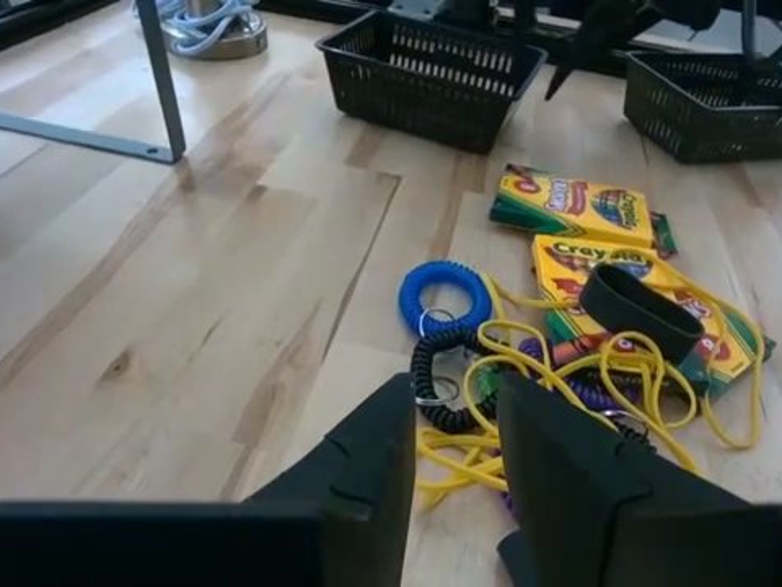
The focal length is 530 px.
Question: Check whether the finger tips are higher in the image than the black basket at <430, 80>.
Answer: No.

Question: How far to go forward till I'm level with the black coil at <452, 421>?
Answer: 9.2 cm.

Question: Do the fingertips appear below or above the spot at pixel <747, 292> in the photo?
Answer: Below.

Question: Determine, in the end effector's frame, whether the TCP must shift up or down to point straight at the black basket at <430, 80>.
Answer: Up.

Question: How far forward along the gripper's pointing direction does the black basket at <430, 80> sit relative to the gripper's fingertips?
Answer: 30.8 cm.

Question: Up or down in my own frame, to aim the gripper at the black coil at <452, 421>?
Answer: Down.

